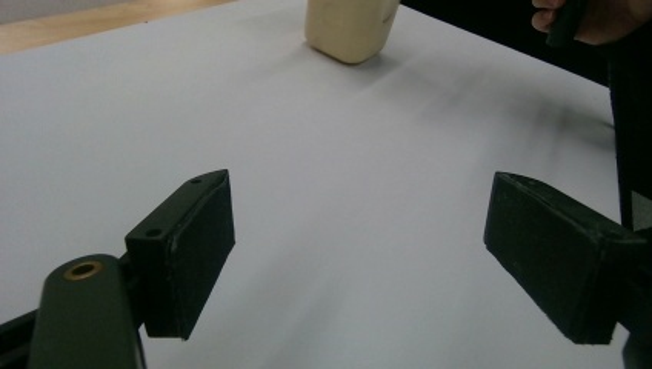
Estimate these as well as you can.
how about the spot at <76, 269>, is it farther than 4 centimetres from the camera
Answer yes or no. yes
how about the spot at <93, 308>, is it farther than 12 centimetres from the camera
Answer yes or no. no
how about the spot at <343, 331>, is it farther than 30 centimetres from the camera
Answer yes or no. no
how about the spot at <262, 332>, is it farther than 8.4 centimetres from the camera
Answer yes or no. yes
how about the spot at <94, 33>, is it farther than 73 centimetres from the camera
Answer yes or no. no
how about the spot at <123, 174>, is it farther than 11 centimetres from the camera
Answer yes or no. yes
